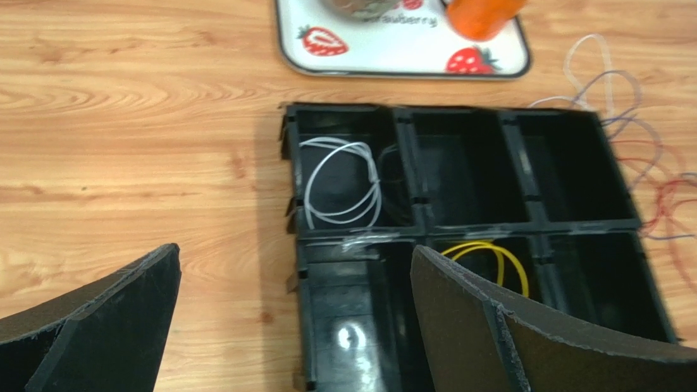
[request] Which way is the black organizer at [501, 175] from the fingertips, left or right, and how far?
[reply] 8.6 inches to the right
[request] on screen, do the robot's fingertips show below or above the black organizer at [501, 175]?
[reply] Below
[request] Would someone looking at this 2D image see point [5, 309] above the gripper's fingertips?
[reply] No
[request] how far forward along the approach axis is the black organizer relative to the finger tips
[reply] About 9.0 inches
